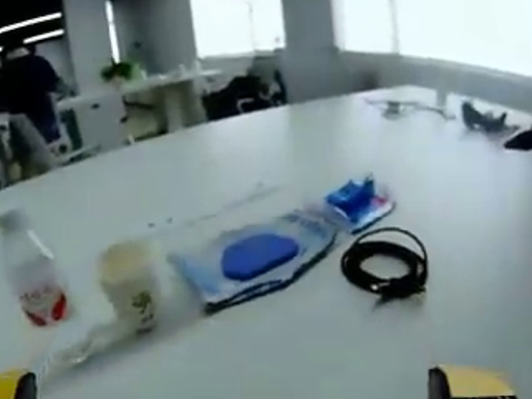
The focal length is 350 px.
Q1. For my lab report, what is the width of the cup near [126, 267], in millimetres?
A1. 52 mm

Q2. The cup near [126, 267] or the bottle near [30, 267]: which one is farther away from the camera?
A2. the cup

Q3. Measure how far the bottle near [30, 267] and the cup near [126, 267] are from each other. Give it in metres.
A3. 0.100 m

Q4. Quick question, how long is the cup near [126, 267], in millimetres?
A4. 99 mm

